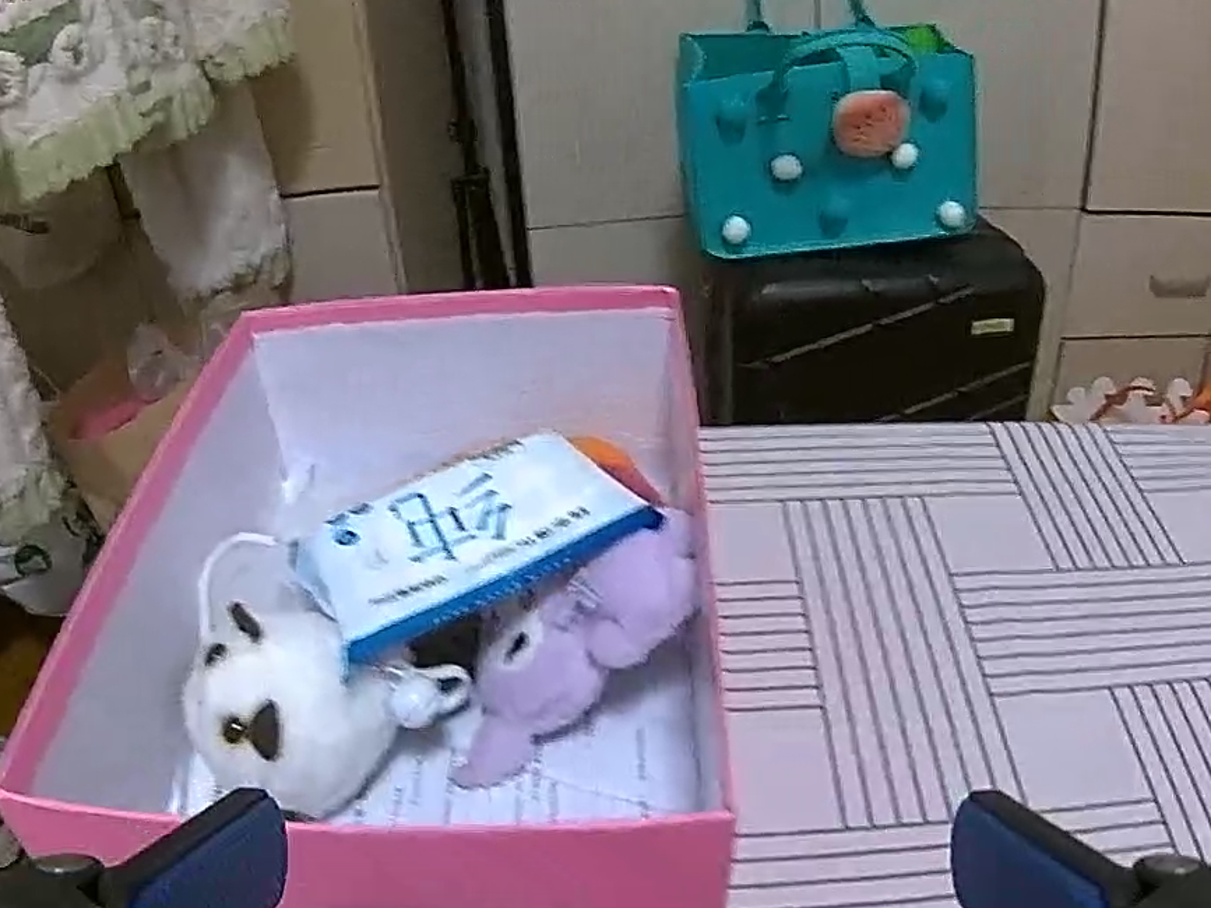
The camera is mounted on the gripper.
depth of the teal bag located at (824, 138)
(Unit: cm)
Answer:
The depth is 94.4 centimetres.
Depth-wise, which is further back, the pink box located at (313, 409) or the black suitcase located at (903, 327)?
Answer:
The black suitcase lies farther out.
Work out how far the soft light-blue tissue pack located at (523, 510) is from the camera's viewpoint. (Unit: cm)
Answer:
Maybe 38.1 centimetres.
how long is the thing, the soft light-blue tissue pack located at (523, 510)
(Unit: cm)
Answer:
Approximately 11.5 centimetres.
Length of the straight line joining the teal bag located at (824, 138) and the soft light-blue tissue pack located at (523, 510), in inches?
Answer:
approx 28.6 inches
